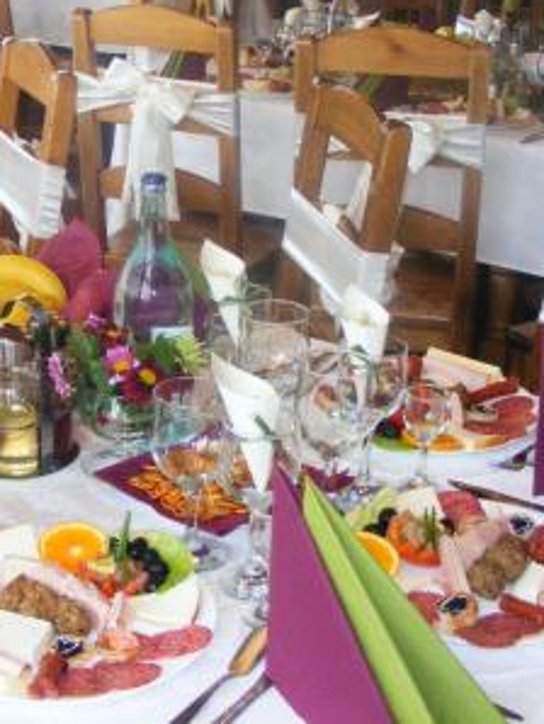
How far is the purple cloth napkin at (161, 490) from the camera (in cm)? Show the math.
Opposite edges: (109, 465), (244, 524)
Physical size ≈ 14.8 cm
Size in the image = √((244 − 109)² + (524 − 465)²) = 147 px
Focal length ≈ 1340 px
Distance = focal length × physical size ÷ size in the image = 1340 × 14.8 ÷ 147 = 134.9 cm
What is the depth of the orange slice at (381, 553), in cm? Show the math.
Opposite edges: (360, 530), (397, 573)
Physical size ≈ 5.0 cm
Size in the image = √((397 − 360)² + (573 − 530)²) = 57 px
Distance = focal length × physical size ÷ size in the image = 1340 × 5.0 ÷ 57 = 117.5 cm
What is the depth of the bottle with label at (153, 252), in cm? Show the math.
Opposite edges: (152, 171), (151, 339)
Physical size ≈ 20.3 cm
Size in the image = √((152 − 151)² + (339 − 171)²) = 168 px
Distance = focal length × physical size ÷ size in the image = 1340 × 20.3 ÷ 168 = 161.9 cm
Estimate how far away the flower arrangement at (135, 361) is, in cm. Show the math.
Opposite edges: (67, 360), (204, 362)
Physical size ≈ 14.9 cm
Size in the image = √((204 − 67)² + (362 − 360)²) = 137 px
Distance = focal length × physical size ÷ size in the image = 1340 × 14.9 ÷ 137 = 145.7 cm
